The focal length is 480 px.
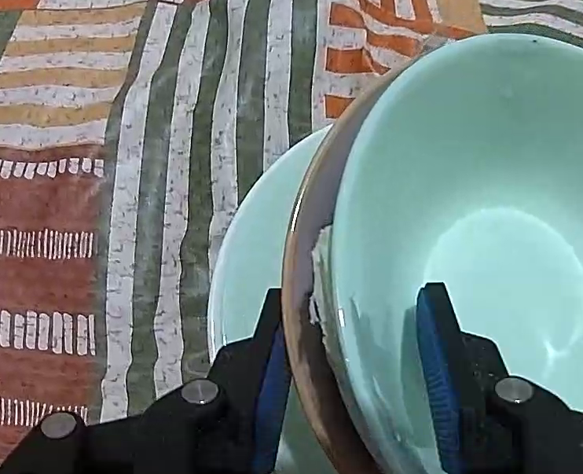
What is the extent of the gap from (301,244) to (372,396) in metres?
0.035

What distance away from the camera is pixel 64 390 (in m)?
0.177

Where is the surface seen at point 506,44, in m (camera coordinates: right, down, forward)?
(0.059, -0.053, 0.116)

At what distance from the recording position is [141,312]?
190 mm

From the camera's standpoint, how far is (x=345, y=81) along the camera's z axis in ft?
0.739

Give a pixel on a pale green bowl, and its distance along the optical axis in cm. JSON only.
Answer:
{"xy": [532, 233], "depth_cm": 14.5}

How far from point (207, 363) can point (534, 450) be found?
13.8 cm

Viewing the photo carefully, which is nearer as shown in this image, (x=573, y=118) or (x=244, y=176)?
(x=573, y=118)

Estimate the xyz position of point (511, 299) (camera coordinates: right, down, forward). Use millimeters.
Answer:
(68, 21, 139)

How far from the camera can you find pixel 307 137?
20.0 centimetres

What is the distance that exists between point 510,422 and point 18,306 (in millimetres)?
192

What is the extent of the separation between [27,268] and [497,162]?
0.192 meters

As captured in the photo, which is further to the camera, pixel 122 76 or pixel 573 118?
pixel 122 76

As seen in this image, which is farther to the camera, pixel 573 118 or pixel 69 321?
pixel 69 321

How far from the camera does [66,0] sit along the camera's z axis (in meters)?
0.246

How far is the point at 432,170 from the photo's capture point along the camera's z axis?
0.129m

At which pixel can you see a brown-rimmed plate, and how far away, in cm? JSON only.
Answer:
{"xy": [301, 295], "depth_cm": 9.8}

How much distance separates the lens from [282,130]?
212 mm

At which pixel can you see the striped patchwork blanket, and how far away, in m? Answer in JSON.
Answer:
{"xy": [45, 76], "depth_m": 0.223}

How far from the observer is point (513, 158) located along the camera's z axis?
13.9 centimetres
